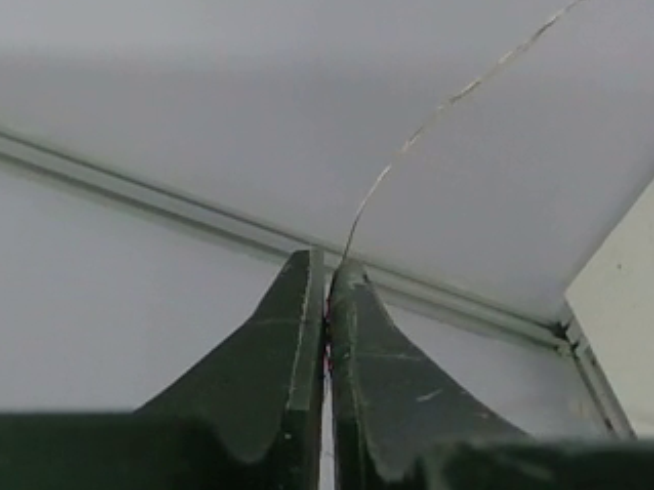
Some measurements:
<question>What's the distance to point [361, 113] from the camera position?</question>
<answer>77.4 centimetres</answer>
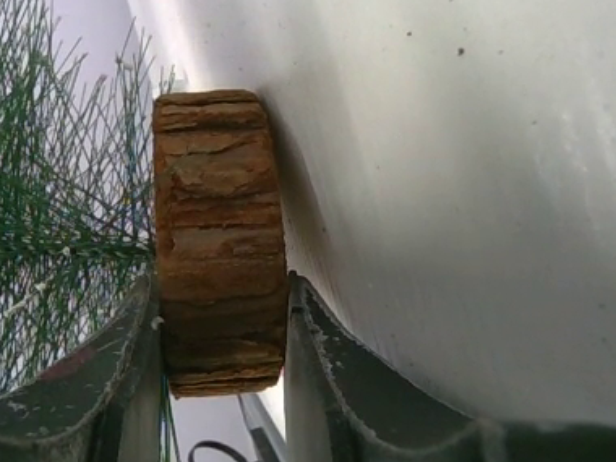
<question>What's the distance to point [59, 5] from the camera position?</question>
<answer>69.5 centimetres</answer>
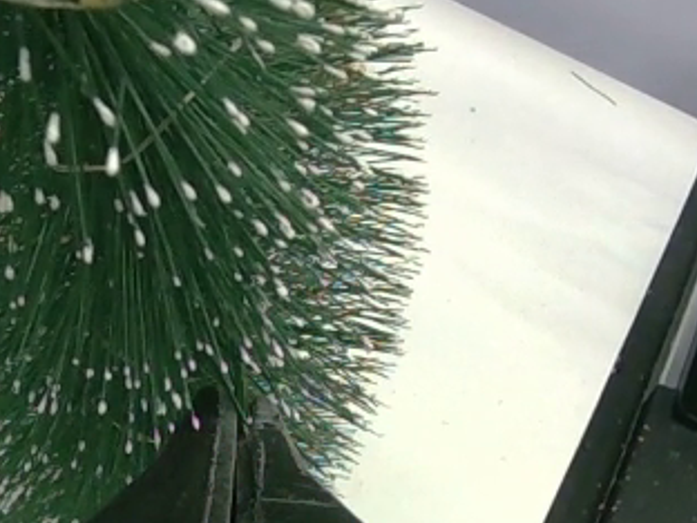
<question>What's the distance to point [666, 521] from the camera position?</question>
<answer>46.8 centimetres</answer>
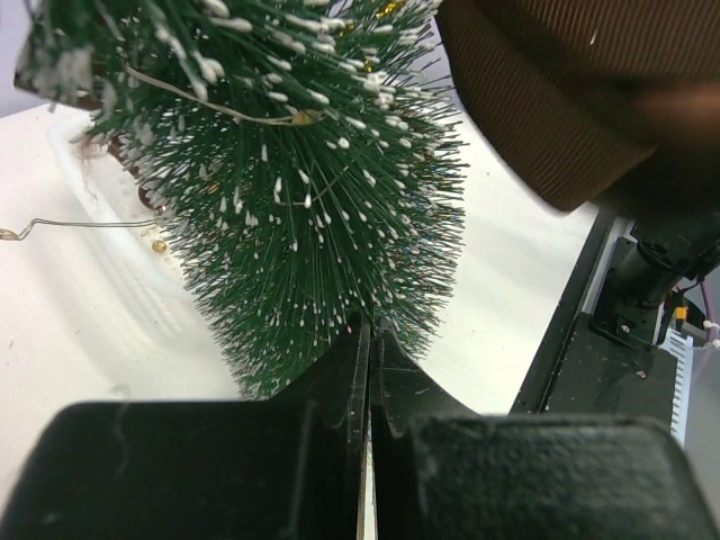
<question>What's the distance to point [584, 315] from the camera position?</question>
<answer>51.2 centimetres</answer>
